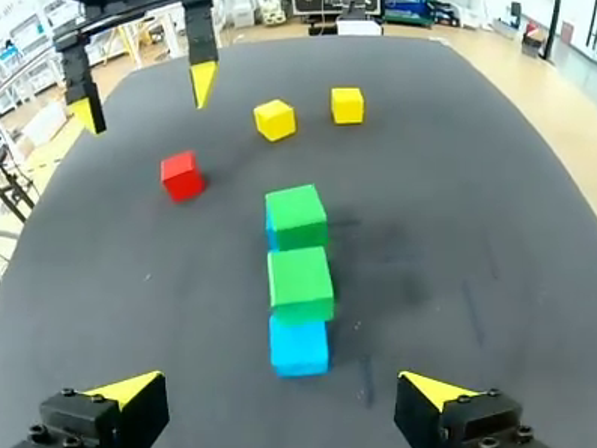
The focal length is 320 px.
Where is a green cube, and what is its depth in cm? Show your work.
Location: (301, 284)
Opposite edges: (296, 249), (305, 322)
Size in the image = sqrt((305 - 296)**2 + (322 - 249)**2) = 74 px
Physical size ~ 3.8 cm
Distance = focal length * physical size / size in the image = 320 * 3.8 / 74 = 16.4 cm
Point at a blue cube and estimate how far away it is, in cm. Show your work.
Location: (298, 348)
Opposite edges: (271, 346), (327, 346)
Size in the image = 327 - 271 = 56 px
Physical size ~ 3.0 cm
Distance = focal length * physical size / size in the image = 320 * 3.0 / 56 = 17.1 cm
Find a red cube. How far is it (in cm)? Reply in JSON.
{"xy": [181, 175], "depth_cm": 25.9}
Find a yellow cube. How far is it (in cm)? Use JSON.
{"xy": [274, 118], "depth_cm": 29.3}
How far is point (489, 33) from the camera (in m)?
2.629
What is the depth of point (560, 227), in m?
0.222
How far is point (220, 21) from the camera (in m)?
2.495
